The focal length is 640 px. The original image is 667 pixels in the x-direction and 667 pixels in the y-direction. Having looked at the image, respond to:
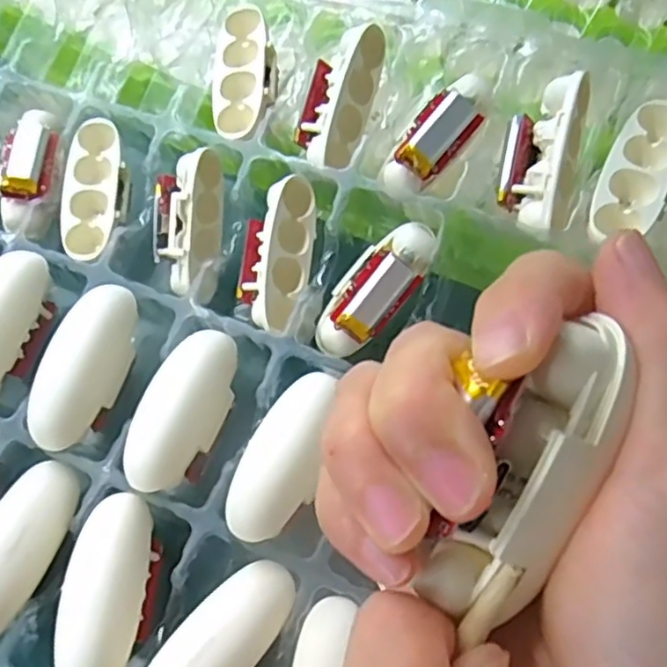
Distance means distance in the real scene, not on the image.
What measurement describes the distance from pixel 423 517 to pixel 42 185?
253mm

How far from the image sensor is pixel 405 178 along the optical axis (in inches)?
10.30

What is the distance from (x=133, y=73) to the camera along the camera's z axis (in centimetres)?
32.8

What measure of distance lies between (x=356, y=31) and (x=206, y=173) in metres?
0.086

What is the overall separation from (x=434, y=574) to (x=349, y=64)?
0.211m

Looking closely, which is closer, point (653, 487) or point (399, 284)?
point (653, 487)

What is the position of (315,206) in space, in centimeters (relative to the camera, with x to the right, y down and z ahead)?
(-0.8, -5.4, 27.2)

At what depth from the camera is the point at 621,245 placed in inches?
5.07

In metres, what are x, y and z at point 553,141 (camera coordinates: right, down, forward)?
(0.083, -0.072, 0.242)

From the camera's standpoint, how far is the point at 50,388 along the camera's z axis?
0.243 metres

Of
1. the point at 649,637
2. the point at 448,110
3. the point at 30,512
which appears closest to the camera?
the point at 649,637

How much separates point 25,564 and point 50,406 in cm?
5.6

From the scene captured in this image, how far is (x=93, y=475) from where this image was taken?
0.242 meters

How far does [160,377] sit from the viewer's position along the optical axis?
0.244m

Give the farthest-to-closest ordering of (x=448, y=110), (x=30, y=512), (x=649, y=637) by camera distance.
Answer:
(x=448, y=110) > (x=30, y=512) > (x=649, y=637)

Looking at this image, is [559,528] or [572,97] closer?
[559,528]

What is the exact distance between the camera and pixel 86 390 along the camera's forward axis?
0.247 metres

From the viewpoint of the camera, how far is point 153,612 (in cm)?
23.3

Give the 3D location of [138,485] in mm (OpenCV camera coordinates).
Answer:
(-70, 54, 231)

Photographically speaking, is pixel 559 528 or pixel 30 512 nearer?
pixel 559 528

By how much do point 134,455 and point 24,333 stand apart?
7.9 cm

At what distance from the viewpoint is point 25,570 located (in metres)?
0.223

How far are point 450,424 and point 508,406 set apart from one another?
1.2 cm
